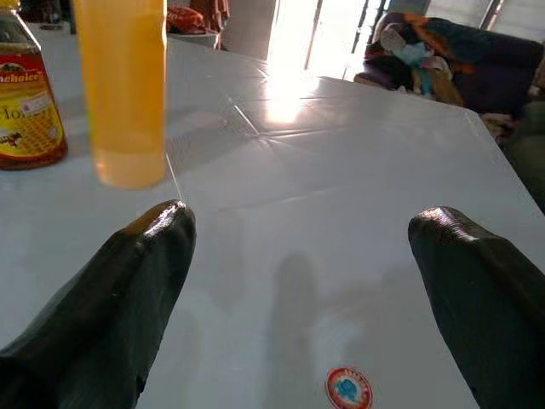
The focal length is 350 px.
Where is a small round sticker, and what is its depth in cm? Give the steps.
Location: (348, 388)
Endpoints: (326, 388), (370, 388)
Span in the image = 370 - 326 = 44 px
Physical span ~ 2.1 cm
Distance from the camera = focal length * physical span / span in the image = 350 * 2.1 / 44 = 16.7 cm
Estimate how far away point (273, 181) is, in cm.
30.7
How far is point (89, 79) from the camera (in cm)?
21.7
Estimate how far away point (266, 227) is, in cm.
24.7
